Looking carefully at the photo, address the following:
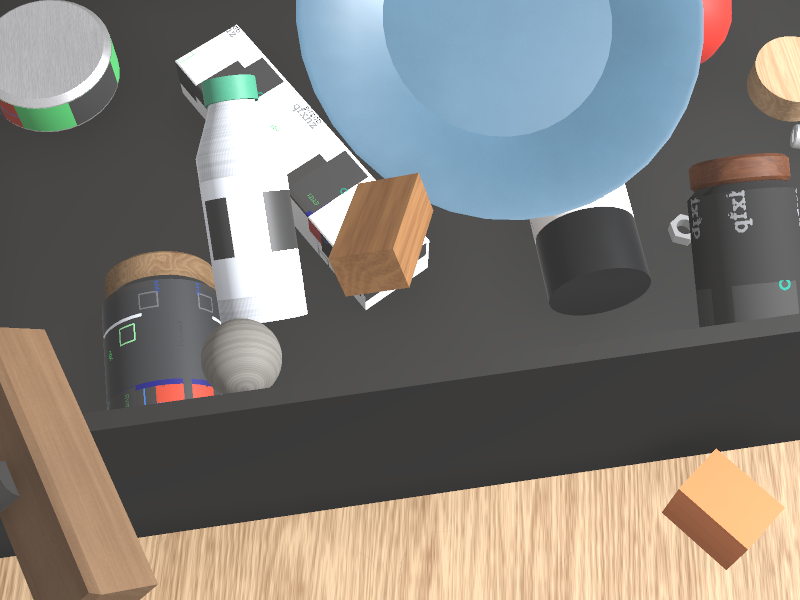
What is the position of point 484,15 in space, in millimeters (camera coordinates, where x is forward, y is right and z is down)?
(673, 47, -157)

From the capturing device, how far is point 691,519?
0.659 m

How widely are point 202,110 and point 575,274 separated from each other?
0.882 feet

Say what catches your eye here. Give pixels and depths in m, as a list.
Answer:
- block [381,235]: 0.599 m

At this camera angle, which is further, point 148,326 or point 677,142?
point 677,142

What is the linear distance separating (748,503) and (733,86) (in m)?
0.302

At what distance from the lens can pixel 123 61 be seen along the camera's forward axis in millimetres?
812

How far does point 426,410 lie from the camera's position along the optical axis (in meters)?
0.564

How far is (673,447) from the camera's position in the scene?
2.225ft

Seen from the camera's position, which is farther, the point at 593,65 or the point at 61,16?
the point at 61,16

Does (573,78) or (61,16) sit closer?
(573,78)

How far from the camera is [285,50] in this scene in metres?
0.818

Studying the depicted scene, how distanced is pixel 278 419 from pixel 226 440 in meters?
0.031

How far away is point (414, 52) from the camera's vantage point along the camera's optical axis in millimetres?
666

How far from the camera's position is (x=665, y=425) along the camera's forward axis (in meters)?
0.640

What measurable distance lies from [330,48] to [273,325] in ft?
0.570

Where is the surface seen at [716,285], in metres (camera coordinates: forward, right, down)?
(0.684, 0.178, -0.008)

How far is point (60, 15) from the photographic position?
2.575 feet
